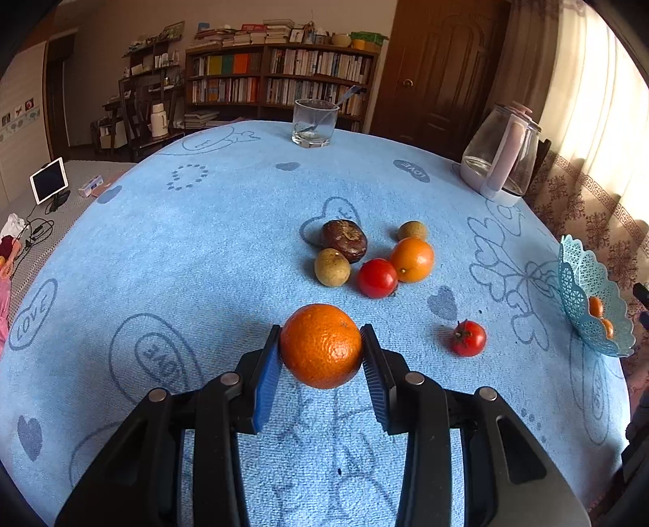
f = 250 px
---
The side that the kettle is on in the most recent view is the left.
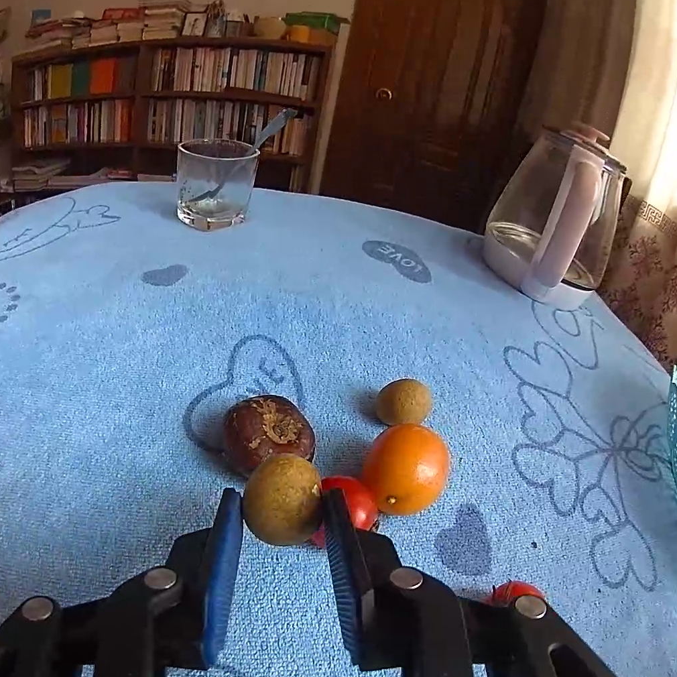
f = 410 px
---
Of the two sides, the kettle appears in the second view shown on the right.
